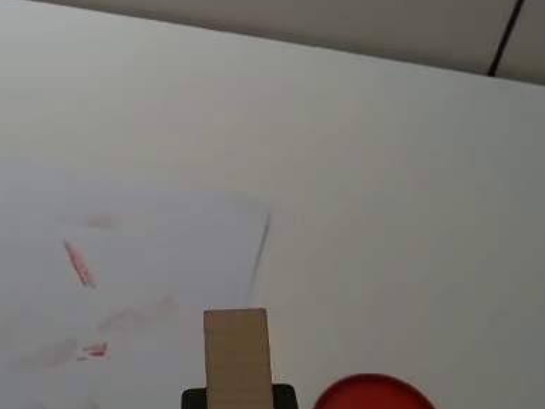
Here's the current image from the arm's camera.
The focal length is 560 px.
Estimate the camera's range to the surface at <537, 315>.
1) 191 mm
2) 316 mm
2) 316 mm
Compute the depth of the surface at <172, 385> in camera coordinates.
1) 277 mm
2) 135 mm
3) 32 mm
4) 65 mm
1) 277 mm
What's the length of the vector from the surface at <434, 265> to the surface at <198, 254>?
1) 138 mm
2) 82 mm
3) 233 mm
1) 138 mm
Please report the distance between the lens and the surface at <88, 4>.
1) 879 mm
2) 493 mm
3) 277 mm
2) 493 mm
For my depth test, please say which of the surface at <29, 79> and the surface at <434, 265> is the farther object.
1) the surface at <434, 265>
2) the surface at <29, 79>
2) the surface at <29, 79>
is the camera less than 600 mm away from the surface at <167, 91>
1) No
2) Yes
2) Yes
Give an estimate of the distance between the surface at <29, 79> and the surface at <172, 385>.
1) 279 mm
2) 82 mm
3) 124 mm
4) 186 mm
1) 279 mm
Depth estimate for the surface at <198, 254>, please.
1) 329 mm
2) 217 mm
1) 329 mm
